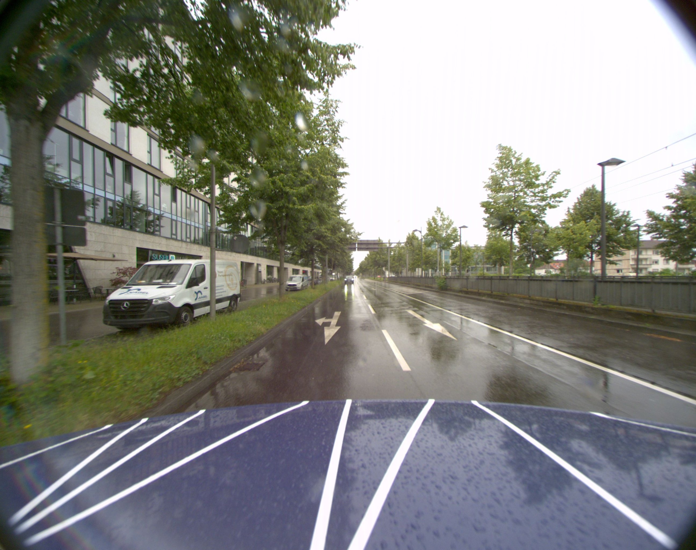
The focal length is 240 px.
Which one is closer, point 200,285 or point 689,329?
point 689,329

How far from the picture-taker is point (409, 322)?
8.26 meters

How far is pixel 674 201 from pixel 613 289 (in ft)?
90.5

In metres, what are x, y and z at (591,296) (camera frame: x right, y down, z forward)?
(7.69, 0.60, 7.77)

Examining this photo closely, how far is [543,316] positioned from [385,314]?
18.3ft

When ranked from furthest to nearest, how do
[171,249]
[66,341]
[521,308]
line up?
1. [171,249]
2. [521,308]
3. [66,341]

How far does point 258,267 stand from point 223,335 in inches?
1494

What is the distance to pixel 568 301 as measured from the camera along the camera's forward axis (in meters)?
8.62

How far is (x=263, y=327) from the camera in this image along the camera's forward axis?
7.18 meters

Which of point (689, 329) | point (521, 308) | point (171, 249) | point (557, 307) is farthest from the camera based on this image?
point (171, 249)

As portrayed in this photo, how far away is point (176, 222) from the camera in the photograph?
23275 millimetres

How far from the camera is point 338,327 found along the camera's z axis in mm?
7976

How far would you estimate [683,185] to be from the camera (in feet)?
72.8

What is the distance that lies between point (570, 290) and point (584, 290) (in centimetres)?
53

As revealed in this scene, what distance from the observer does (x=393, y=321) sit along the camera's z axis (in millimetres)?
8450

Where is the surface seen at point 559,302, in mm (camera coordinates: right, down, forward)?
(8040, 950, 9347)

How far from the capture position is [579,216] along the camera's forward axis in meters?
30.8

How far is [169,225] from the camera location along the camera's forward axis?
2406 cm

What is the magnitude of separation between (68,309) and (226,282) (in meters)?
8.70

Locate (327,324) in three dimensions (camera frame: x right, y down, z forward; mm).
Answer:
(-759, 1626, 8555)

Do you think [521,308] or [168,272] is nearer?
[168,272]

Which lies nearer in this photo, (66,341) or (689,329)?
(689,329)

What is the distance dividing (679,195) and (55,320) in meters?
43.8
